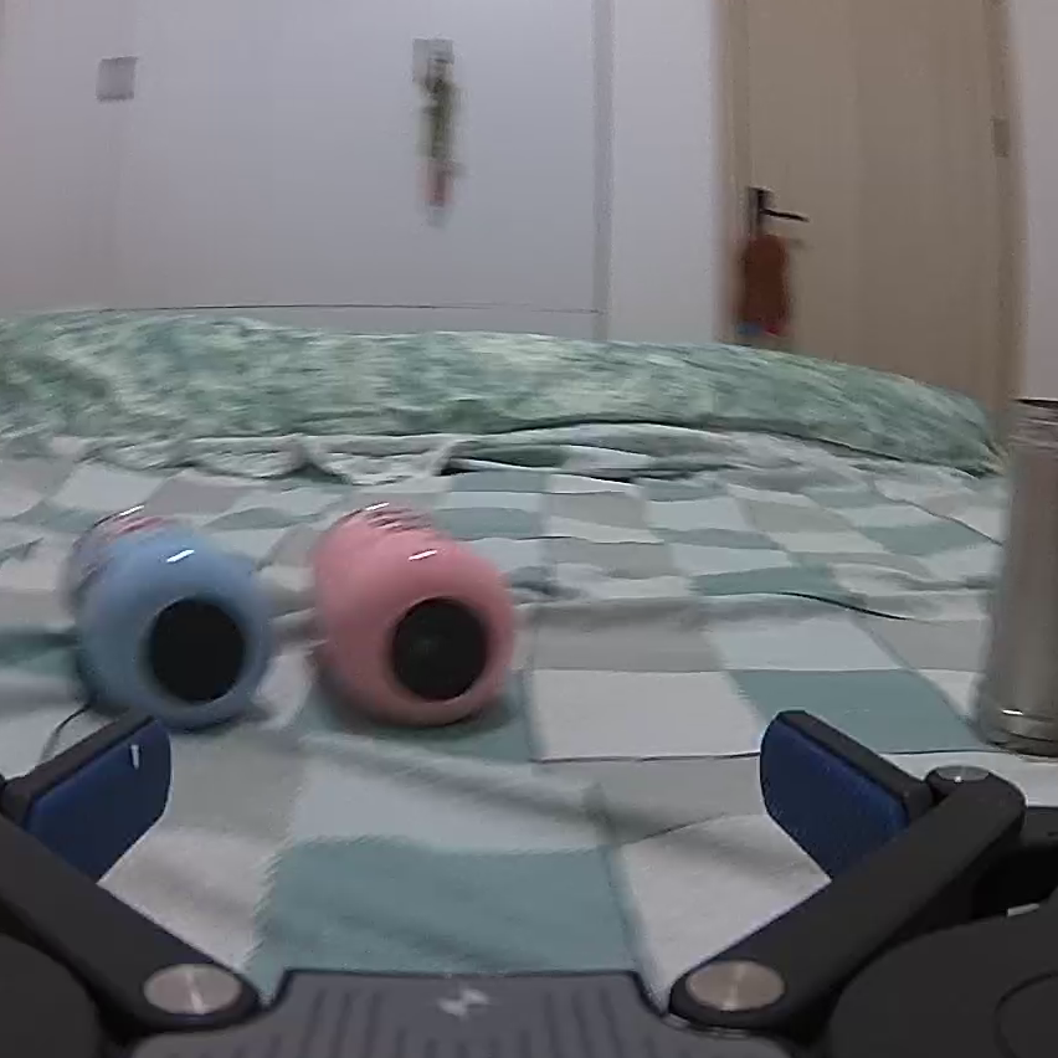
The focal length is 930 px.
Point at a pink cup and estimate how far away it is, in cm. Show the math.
Location: (412, 612)
Opposite edges: (319, 622), (512, 605)
Size in the image = sqrt((512 - 319)**2 + (622 - 605)**2) = 194 px
Actual size ~ 8.0 cm
Distance from the camera = focal length * actual size / size in the image = 930 * 8.0 / 194 = 38.4 cm
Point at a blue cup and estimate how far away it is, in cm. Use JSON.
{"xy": [171, 612], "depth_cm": 35.2}
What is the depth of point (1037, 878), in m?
0.08
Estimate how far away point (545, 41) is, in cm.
216.1
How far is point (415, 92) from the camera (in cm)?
218.4
